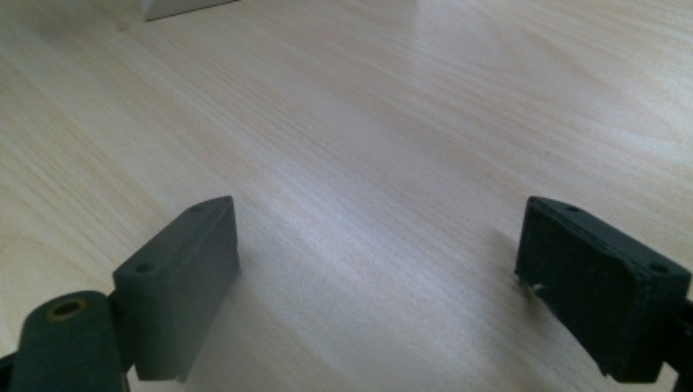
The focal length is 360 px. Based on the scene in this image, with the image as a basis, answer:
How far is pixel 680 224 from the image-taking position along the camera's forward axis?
0.111 meters

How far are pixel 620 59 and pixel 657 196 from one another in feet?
0.215

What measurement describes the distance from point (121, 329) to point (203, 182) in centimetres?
6.4

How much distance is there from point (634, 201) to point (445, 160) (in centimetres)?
6.2

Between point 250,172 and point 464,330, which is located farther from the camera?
point 250,172

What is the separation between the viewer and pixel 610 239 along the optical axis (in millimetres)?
64

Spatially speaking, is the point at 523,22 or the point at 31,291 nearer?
the point at 31,291

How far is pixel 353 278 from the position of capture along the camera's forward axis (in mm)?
103

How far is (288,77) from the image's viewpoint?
142mm

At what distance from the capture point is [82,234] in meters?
0.109

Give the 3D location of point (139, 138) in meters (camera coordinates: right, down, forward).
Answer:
(-0.074, -0.021, 0.127)

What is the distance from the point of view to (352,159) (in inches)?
4.83

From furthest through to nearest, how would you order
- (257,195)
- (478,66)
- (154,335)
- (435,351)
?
(478,66)
(257,195)
(435,351)
(154,335)

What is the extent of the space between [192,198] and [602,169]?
5.44 inches

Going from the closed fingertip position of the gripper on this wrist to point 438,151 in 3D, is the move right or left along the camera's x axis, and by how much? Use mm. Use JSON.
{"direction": "right", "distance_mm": 24}

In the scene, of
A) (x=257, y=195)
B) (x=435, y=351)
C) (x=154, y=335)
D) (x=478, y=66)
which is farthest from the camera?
(x=478, y=66)

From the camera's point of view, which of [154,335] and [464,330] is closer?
[154,335]

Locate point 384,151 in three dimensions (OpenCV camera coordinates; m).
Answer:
(0.014, -0.016, 0.124)

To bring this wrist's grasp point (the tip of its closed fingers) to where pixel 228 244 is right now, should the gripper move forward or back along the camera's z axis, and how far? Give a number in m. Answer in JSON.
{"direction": "back", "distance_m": 0.026}

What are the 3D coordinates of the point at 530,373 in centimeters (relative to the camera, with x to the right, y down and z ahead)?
(4.7, 4.6, 9.1)

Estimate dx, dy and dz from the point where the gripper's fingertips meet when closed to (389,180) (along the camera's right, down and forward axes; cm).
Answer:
(0.6, -1.2, 0.6)

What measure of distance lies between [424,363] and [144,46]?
0.162 metres

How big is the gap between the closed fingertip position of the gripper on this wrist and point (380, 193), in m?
0.008

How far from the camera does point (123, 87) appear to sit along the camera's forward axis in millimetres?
140

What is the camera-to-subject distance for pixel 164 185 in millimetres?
118

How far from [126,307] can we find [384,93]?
0.360 ft

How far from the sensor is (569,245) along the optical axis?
6.9 centimetres
